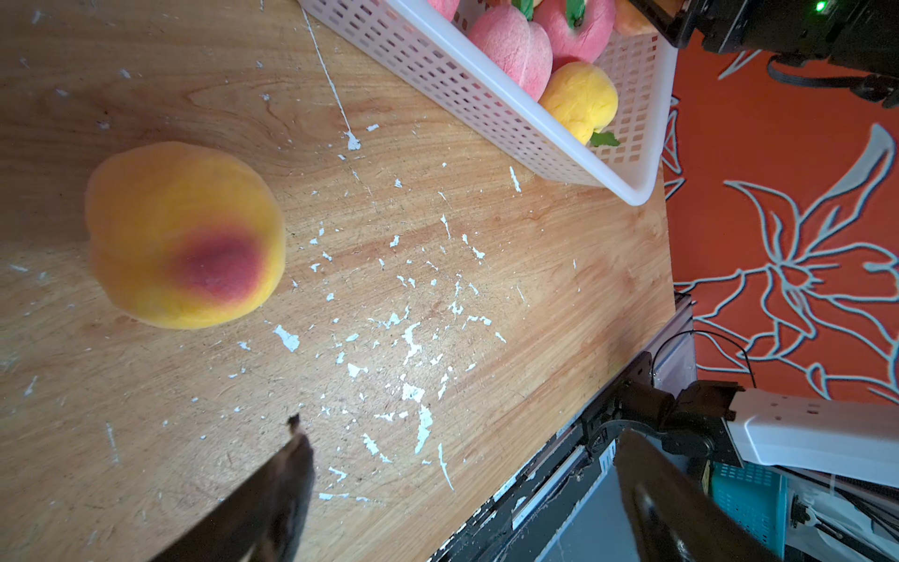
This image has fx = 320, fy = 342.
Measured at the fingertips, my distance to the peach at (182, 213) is 131 mm.
